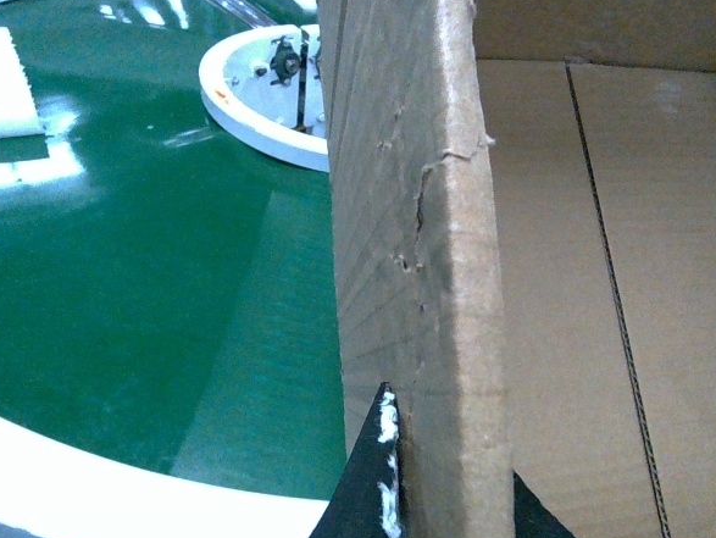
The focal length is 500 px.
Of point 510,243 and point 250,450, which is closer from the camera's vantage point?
point 510,243

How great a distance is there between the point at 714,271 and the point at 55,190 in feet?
2.261

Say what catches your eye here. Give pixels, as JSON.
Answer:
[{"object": "white hub", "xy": [264, 95]}]

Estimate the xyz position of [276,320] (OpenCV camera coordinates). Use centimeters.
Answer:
(-8.6, 5.5, 52.4)

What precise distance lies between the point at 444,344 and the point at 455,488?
0.019m

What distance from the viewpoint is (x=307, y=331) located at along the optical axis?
51.9cm

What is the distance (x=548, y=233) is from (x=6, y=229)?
1.920 ft

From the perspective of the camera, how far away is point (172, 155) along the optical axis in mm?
726

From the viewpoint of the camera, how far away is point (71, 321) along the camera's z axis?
0.490 metres

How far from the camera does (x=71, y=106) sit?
775mm

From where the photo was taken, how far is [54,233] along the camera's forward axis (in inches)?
22.70

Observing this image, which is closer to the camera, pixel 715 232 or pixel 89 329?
pixel 715 232

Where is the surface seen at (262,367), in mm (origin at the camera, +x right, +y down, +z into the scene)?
(-91, 96, 477)

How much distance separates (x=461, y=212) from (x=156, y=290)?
1.721 feet

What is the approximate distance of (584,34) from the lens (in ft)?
0.938

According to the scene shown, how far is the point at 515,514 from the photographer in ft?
0.196

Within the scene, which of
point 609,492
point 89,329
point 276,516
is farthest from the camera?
point 89,329

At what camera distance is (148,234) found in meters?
0.596
